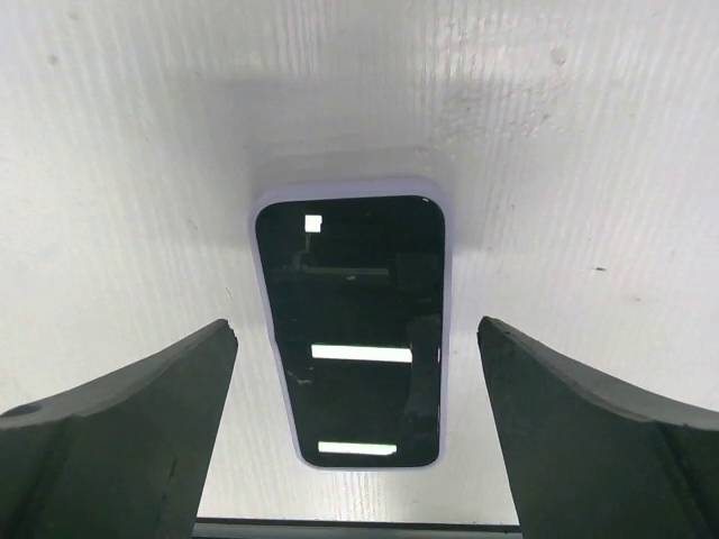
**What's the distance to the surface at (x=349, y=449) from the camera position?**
approx. 220 mm

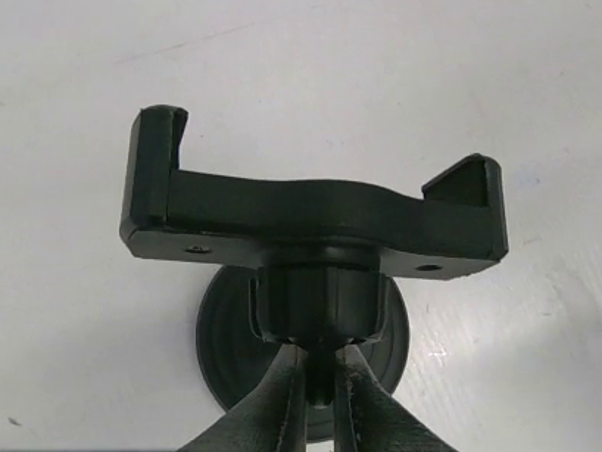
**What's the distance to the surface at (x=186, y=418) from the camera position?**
approx. 296 mm

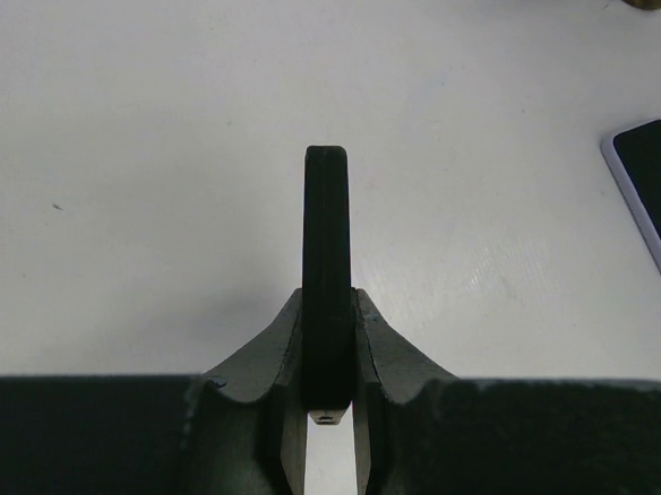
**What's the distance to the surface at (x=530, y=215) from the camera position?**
approx. 371 mm

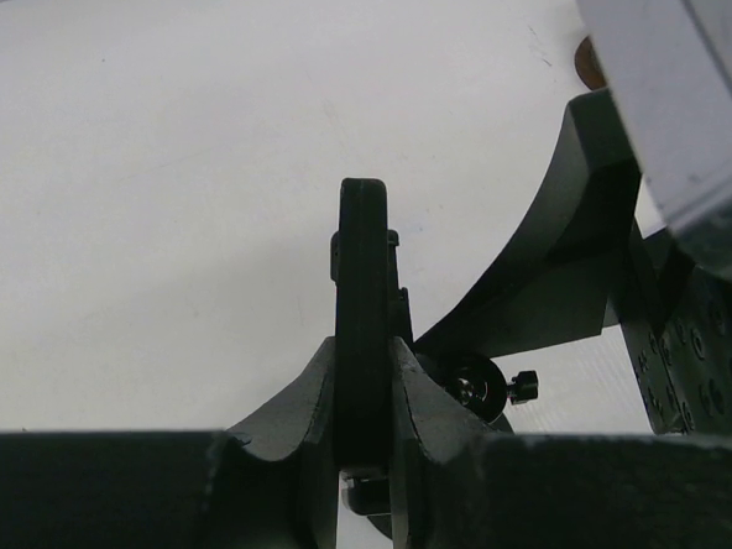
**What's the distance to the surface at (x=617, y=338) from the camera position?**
approx. 357 mm

